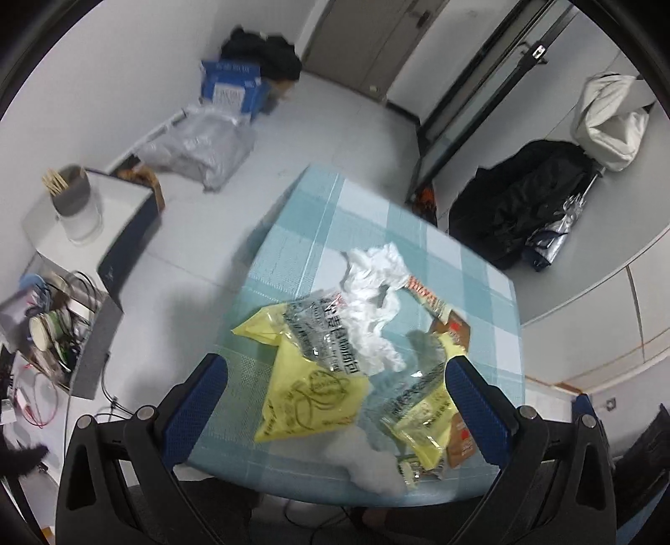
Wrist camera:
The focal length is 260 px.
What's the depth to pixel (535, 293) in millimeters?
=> around 482 millimetres
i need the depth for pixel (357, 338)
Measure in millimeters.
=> around 214 millimetres
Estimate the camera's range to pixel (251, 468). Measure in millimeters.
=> around 149 millimetres
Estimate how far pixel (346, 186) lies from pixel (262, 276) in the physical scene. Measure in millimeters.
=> around 177 millimetres
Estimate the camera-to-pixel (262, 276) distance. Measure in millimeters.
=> around 225 millimetres
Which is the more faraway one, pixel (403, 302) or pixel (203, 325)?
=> pixel (203, 325)
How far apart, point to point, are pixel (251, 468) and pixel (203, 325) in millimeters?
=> around 490 millimetres
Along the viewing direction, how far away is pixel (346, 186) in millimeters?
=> around 325 millimetres
